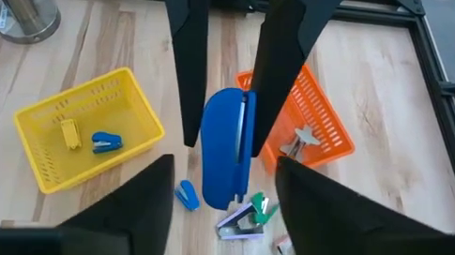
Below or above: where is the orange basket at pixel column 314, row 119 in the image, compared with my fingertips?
Above
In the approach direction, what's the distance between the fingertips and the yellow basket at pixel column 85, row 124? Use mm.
About 300 mm
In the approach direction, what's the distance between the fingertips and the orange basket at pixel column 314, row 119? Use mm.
About 317 mm
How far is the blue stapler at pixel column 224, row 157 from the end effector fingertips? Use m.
About 0.015 m
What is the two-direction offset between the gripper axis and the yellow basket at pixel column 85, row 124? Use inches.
Left 6.6 in / down 4.2 in
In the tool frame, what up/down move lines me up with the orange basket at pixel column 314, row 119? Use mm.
Down 105 mm
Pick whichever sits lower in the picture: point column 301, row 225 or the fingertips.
Point column 301, row 225
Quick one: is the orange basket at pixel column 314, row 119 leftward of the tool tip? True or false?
False
